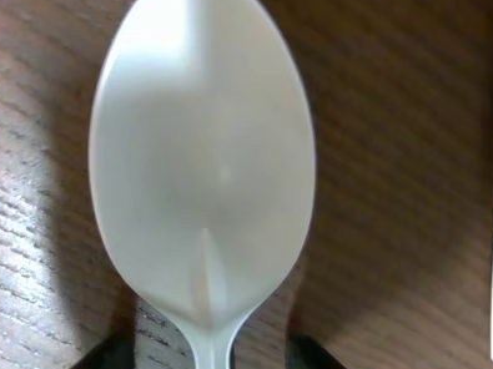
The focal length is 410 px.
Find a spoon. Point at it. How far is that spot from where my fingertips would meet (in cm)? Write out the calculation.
Where the fingertips would meet: at (199, 356), depth ≈ 9.5 cm
Spoon: at (202, 140), depth ≈ 6.8 cm
Forward = object depth − fingertip depth = 6.8 − 9.5 = -2.7 cm
Right of the fingertips ≈ 0.1 cm
Down from the fingertips ≈ -4.6 cm
Total distance = √(forward² + right² + down²) = √((-2.7)² + 0.1² + (-4.6)²) = 5.3 cm
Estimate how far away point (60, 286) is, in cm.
8.6
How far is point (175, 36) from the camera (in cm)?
6.1
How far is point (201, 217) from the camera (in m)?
0.073
